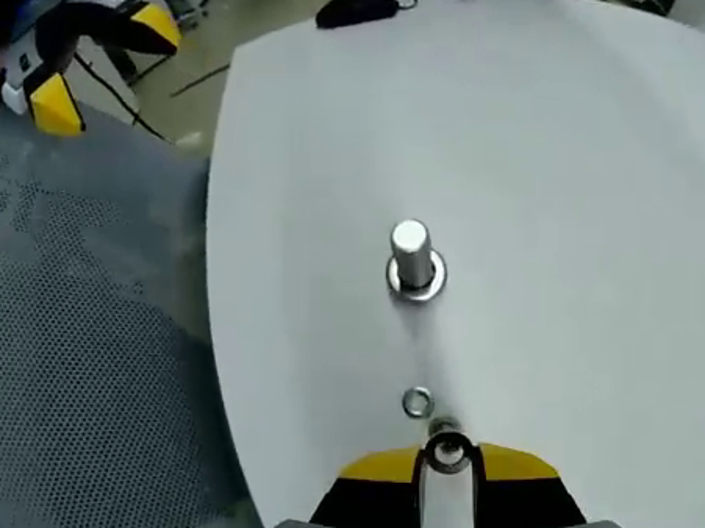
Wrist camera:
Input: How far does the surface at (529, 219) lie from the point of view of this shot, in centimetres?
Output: Close to 20.6 cm.
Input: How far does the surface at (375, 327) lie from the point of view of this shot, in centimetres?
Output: Close to 20.2 cm.
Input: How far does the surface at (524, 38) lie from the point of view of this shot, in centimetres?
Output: Close to 29.8 cm.
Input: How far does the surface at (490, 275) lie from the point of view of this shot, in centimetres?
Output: Close to 19.8 cm.
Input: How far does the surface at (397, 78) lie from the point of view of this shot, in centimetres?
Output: Close to 29.3 cm.
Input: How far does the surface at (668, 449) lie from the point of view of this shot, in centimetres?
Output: Close to 11.8 cm.
